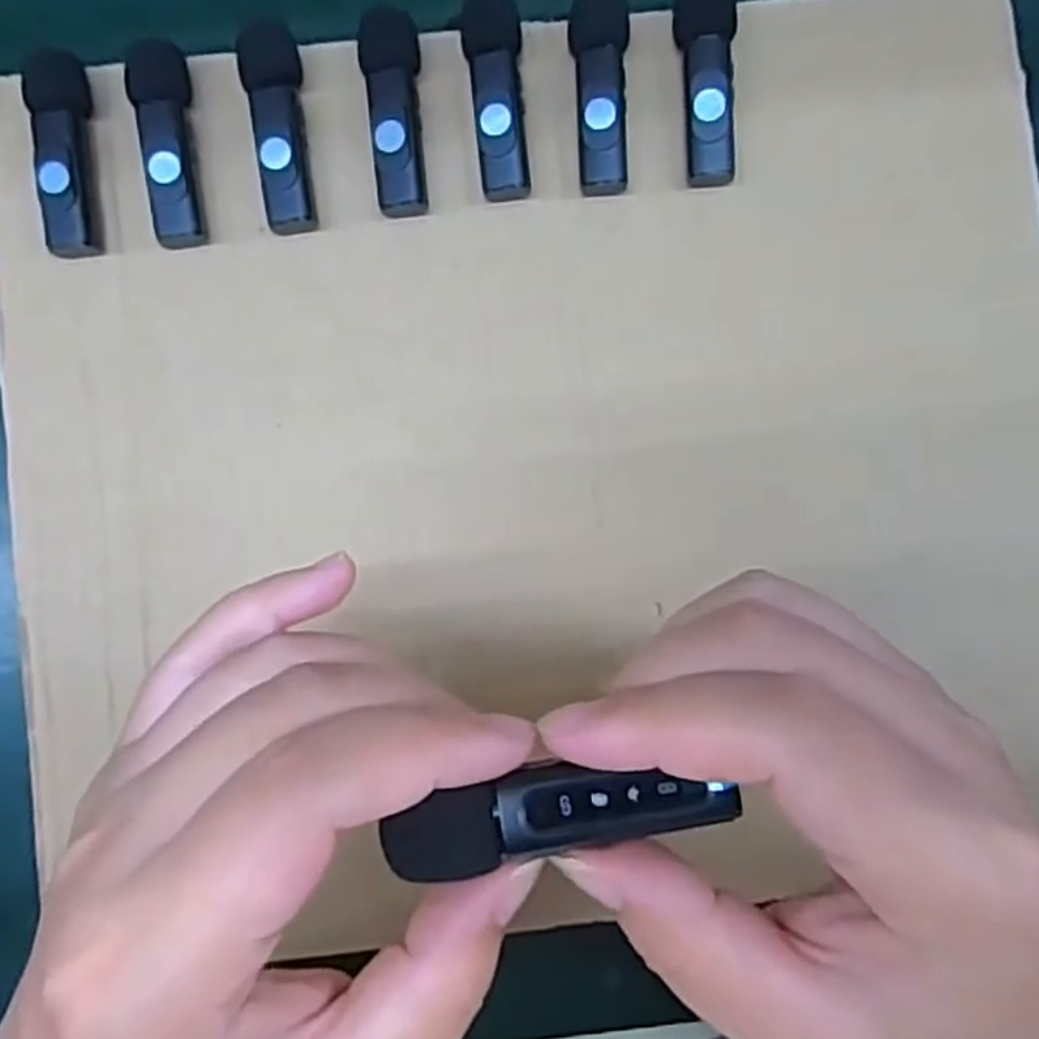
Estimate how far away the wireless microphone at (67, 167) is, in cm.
28.6
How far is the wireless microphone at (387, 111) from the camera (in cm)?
28.8
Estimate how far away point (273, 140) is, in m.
0.280
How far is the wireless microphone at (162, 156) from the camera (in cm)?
28.7
